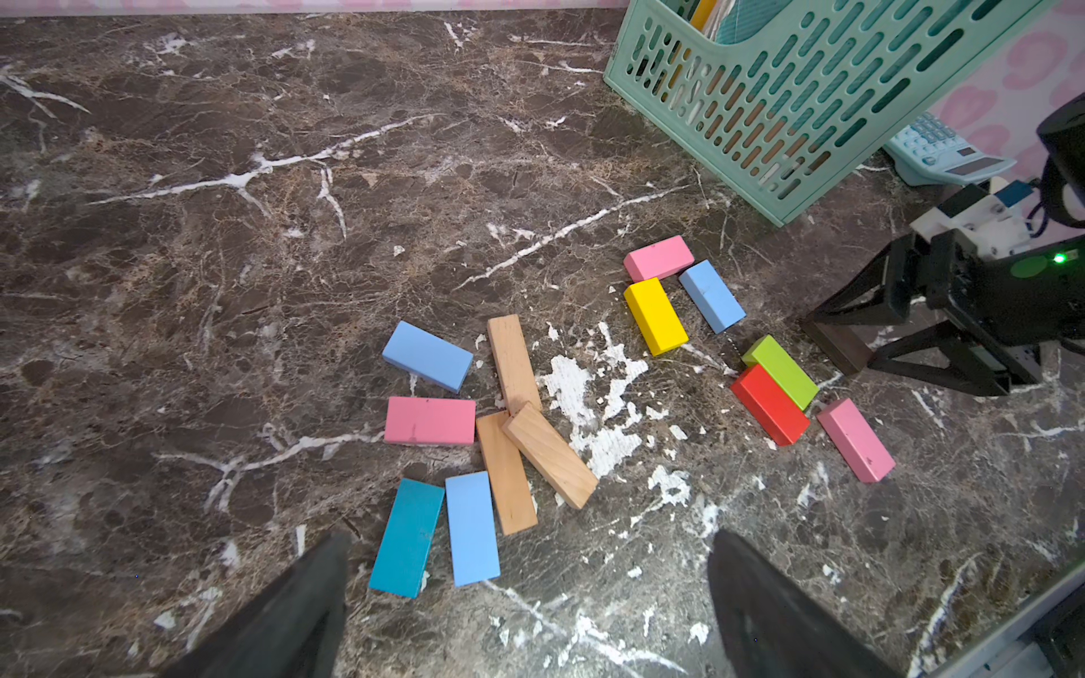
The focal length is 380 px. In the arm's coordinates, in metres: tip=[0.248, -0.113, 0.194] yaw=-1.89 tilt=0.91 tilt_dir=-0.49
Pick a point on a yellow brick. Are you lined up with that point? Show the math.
Yellow brick: pixel (646, 298)
Where the gripper would land if it went straight down: (475, 533)
Offset right in the image: about 0.137 m
Offset up in the image: about 0.172 m
Image right, in the arm's axes = (cos(yaw), sin(yaw)) = (cos(-1.89), sin(-1.89)) = (-0.314, -0.949)
Image up, in the arm's axes = (-sin(yaw), cos(yaw)) = (0.949, -0.314)
Move = offset right * image right + offset up * image up = 0.137 * (-0.314, -0.949) + 0.172 * (0.949, -0.314) = (0.120, -0.184) m
Target = tip + move = (0.248, -0.113) + (0.120, -0.184) = (0.368, -0.297) m
Distance to move = sqrt(0.120^2 + (-0.184)^2) = 0.220 m
Lined up (within 0.02 m)? 0.220 >= 0.02, so no
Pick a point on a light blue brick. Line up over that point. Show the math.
Light blue brick: pixel (416, 351)
Where the gripper would land if it went straight down: (475, 533)
Offset right in the image: about -0.049 m
Offset up in the image: about 0.114 m
Image right, in the arm's axes = (cos(yaw), sin(yaw)) = (cos(-1.89), sin(-1.89)) = (-0.314, -0.949)
Image up, in the arm's axes = (-sin(yaw), cos(yaw)) = (0.949, -0.314)
Move = offset right * image right + offset up * image up = -0.049 * (-0.314, -0.949) + 0.114 * (0.949, -0.314) = (0.124, 0.011) m
Target = tip + move = (0.248, -0.113) + (0.124, 0.011) = (0.372, -0.102) m
Distance to move = sqrt(0.124^2 + 0.011^2) = 0.124 m
Lined up before the move (within 0.02 m)? 0.124 >= 0.02, so no
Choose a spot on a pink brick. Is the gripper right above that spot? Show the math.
Pink brick: pixel (856, 441)
Where the gripper would land if it went straight down: (475, 533)
Offset right in the image: about 0.317 m
Offset up in the image: about 0.063 m
Image right, in the arm's axes = (cos(yaw), sin(yaw)) = (cos(-1.89), sin(-1.89)) = (-0.314, -0.949)
Image up, in the arm's axes = (-sin(yaw), cos(yaw)) = (0.949, -0.314)
Move = offset right * image right + offset up * image up = 0.317 * (-0.314, -0.949) + 0.063 * (0.949, -0.314) = (-0.040, -0.321) m
Target = tip + move = (0.248, -0.113) + (-0.040, -0.321) = (0.208, -0.434) m
Distance to move = sqrt((-0.040)^2 + (-0.321)^2) = 0.323 m
Lined up (within 0.02 m)? 0.323 >= 0.02, so no
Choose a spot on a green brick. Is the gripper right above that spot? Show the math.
Green brick: pixel (766, 354)
Where the gripper would land if it went straight down: (475, 533)
Offset right in the image: about 0.245 m
Offset up in the image: about 0.131 m
Image right, in the arm's axes = (cos(yaw), sin(yaw)) = (cos(-1.89), sin(-1.89)) = (-0.314, -0.949)
Image up, in the arm's axes = (-sin(yaw), cos(yaw)) = (0.949, -0.314)
Move = offset right * image right + offset up * image up = 0.245 * (-0.314, -0.949) + 0.131 * (0.949, -0.314) = (0.047, -0.274) m
Target = tip + move = (0.248, -0.113) + (0.047, -0.274) = (0.295, -0.387) m
Distance to move = sqrt(0.047^2 + (-0.274)^2) = 0.278 m
Lined up (within 0.02 m)? 0.278 >= 0.02, so no
